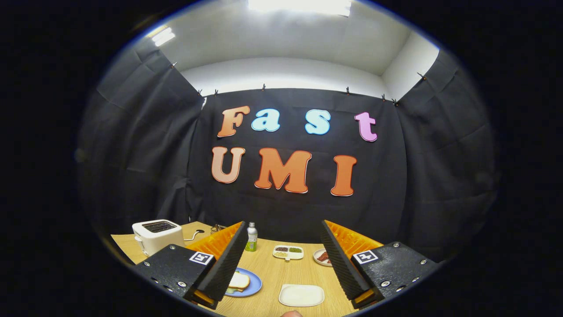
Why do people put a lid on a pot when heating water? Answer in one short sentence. A lid keeps the heat in so the water boils faster.
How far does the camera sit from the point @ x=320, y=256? 54.7 centimeters
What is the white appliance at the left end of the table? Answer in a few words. A toaster
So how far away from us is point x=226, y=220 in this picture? 100.2 centimeters
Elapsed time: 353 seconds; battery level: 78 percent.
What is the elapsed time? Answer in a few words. 353 seconds
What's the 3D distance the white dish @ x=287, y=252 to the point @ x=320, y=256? 16.9 centimeters
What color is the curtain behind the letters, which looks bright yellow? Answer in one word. Black
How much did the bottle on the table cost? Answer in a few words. Can't tell from the photo
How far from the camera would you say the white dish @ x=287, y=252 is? 61.0 centimeters
